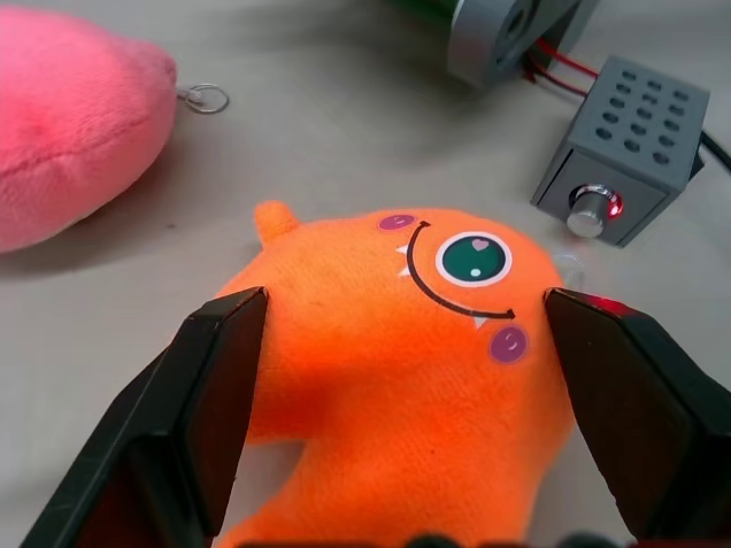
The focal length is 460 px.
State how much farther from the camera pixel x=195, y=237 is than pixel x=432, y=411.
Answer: 58mm.
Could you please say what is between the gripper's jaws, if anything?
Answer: An orange plush toy with one eye and a smiling mouth is between the gripper's jaws.
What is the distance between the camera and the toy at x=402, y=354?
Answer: 96mm.
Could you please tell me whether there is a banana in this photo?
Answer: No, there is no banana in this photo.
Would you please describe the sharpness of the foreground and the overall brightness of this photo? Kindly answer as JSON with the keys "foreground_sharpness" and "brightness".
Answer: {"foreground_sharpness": "slightly soft", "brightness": "moderate"}
